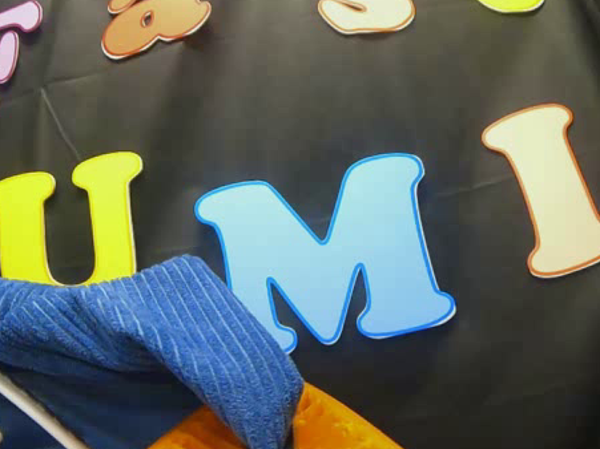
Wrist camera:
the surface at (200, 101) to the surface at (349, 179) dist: 0.302 m
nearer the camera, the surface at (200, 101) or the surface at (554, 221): The surface at (554, 221)
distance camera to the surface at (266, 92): 0.693 m
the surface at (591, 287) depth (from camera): 0.589 m
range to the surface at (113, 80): 0.719 m
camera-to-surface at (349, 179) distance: 0.664 m
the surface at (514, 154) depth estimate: 0.634 m
